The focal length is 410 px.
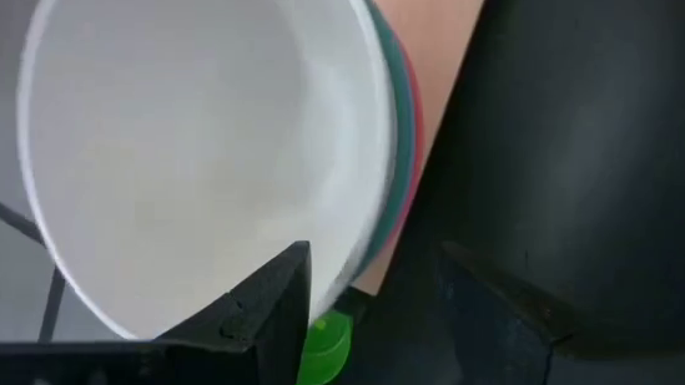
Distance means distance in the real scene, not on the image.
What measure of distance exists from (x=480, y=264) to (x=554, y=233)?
294mm

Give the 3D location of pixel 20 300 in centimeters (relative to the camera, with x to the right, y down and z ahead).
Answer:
(-43.9, 14.8, 54.1)

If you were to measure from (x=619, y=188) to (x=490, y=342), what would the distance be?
12.48 inches

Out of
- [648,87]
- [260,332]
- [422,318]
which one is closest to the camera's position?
[260,332]

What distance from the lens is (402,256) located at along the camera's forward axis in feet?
1.261

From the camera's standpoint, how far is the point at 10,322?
55.2 cm

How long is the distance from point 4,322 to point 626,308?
0.746 meters

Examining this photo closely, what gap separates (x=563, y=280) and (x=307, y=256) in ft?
1.048

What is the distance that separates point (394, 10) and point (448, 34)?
33 millimetres

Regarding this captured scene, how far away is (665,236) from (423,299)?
0.201 metres

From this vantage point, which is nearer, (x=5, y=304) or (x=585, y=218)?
(x=585, y=218)

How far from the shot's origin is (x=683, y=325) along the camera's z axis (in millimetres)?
319

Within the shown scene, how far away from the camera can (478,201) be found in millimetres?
359

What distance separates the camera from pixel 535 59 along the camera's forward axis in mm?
334

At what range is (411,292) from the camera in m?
0.385

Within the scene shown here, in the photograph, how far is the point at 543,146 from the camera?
1.111 feet

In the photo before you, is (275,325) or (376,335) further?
(376,335)

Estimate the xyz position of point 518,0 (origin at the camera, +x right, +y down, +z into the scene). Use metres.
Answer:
(0.146, -0.160, 0.334)

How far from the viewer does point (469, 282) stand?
0.083m

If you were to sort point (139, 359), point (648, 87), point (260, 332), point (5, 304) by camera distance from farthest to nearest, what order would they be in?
point (5, 304), point (648, 87), point (260, 332), point (139, 359)

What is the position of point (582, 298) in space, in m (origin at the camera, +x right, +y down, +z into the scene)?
(0.201, 0.089, 0.340)

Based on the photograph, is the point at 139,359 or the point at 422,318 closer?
the point at 139,359

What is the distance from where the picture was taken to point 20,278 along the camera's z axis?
1.759 feet
